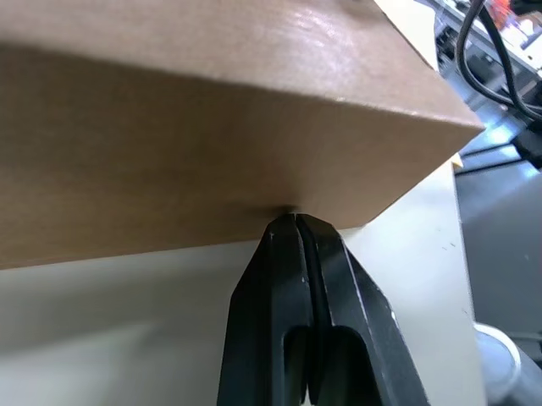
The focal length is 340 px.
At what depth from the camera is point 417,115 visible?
7.5cm

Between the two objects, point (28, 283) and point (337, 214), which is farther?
point (337, 214)

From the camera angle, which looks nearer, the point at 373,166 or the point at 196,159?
the point at 196,159

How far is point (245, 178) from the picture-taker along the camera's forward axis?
72 millimetres

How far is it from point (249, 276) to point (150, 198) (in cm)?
2.6

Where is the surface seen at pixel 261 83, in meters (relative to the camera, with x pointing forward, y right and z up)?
(0.054, -0.001, 0.019)

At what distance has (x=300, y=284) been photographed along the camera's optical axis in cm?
6.4

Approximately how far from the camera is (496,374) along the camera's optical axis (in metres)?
0.266

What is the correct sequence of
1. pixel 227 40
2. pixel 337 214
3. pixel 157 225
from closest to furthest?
pixel 227 40 → pixel 157 225 → pixel 337 214

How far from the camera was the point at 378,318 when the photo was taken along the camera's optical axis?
0.200 ft

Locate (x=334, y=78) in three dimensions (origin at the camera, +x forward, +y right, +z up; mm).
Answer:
(66, 13, 25)

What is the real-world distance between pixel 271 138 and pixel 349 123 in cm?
1.7

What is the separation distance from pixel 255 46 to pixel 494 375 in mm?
327

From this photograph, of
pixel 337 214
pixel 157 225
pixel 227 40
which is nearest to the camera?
pixel 227 40

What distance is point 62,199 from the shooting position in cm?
6.0

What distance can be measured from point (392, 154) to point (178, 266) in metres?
0.065

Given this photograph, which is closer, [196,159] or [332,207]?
[196,159]

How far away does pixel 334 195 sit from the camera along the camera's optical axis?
0.095 m

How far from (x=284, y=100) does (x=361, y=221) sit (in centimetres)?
7.9

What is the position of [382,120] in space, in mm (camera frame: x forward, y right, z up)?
(71, 24, 17)

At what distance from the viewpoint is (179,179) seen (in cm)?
6.5

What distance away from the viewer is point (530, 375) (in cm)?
27.9

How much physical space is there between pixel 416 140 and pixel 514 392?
296 millimetres
